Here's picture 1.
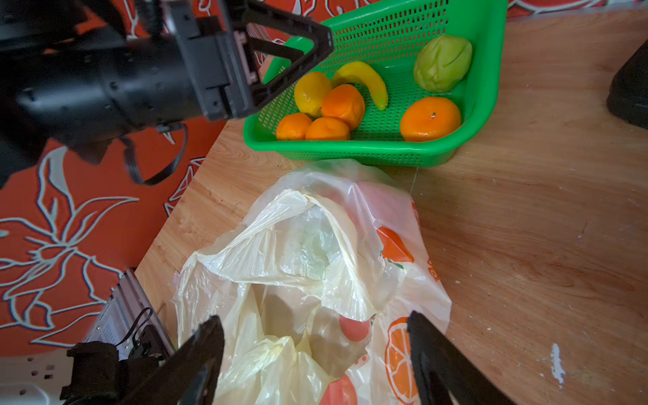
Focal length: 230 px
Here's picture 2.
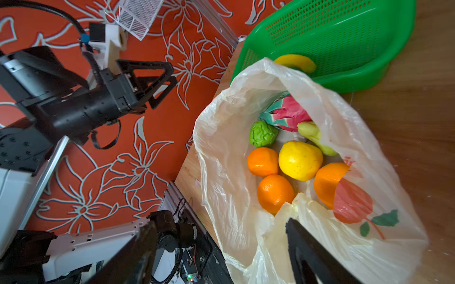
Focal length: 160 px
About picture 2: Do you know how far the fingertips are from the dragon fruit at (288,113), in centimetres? 29.0 cm, roughly.
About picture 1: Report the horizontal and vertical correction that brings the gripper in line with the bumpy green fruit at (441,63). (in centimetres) 17.7 cm right and 10.0 cm up to line up with the bumpy green fruit at (441,63).
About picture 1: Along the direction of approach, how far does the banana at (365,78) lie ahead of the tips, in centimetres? 39.0 cm forward.
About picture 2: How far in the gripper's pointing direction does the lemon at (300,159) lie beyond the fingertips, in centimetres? About 17.6 cm along the axis.
